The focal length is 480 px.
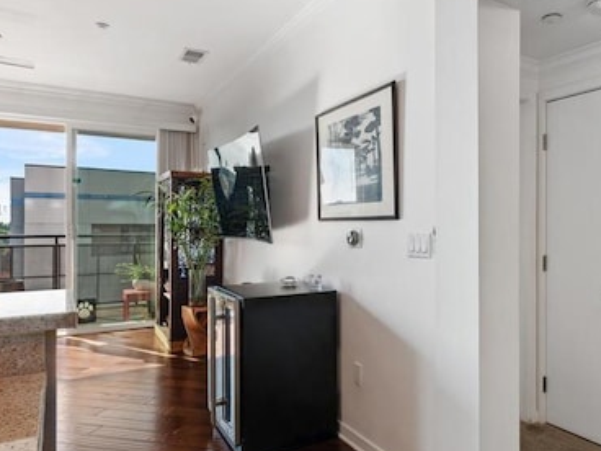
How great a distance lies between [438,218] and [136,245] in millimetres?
4832

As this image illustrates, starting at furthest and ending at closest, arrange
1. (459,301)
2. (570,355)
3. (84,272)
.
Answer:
1. (84,272)
2. (570,355)
3. (459,301)

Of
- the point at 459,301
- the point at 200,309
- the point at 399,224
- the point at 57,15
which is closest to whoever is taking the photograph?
the point at 459,301

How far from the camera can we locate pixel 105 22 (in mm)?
3573

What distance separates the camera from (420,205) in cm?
212

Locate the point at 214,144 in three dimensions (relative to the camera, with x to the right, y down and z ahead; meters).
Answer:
(-0.90, -0.89, 5.42)

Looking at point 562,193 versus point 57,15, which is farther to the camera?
point 57,15

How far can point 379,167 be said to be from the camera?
2375mm

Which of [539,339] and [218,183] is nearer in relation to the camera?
[539,339]

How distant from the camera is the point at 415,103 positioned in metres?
2.14

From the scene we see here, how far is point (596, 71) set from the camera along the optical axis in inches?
99.4

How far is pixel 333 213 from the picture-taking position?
283 cm

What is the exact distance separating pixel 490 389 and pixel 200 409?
89.1 inches

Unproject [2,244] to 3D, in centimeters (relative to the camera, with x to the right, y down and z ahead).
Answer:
(-349, 22, 638)

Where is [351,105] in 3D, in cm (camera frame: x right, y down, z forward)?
(29, -66, 260)

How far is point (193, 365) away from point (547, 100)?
357 cm

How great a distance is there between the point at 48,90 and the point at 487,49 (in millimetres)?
5057

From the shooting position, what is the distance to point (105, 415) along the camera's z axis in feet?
10.9

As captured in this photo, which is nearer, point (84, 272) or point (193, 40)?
point (193, 40)

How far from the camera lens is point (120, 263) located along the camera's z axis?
19.7 feet

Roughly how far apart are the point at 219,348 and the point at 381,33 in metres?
1.98

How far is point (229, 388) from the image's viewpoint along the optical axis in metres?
2.74

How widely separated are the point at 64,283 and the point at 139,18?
13.2ft
